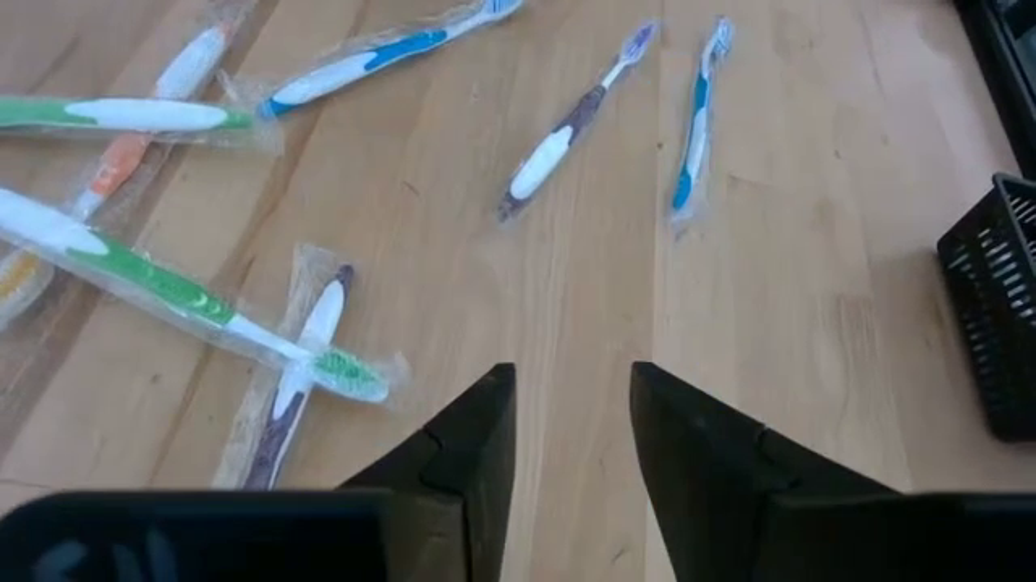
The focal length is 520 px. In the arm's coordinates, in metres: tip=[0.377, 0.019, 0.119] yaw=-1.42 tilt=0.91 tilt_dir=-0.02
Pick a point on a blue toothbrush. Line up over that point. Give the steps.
Blue toothbrush: at (717, 47)
Going straight down, the gripper lands at: (486, 485)
Offset right in the picture ≈ 0.153 m
Offset up in the picture ≈ 0.303 m
Picture right, in the arm's axes = (cos(yaw), sin(yaw)) = (cos(-1.42), sin(-1.42)) = (0.150, -0.989)
Picture up, in the arm's axes = (-sin(yaw), cos(yaw)) = (0.989, 0.150)
Move = offset right × picture right + offset up × picture up = 0.153 × (0.150, -0.989) + 0.303 × (0.989, 0.150) = (0.323, -0.106) m
Target = tip + move = (0.377, 0.019) + (0.323, -0.106) = (0.700, -0.087) m
Distance to move = √(0.323² + (-0.106)²) = 0.340 m
Lined up before moving (within 0.02 m)? 0.340 ≥ 0.02, so no
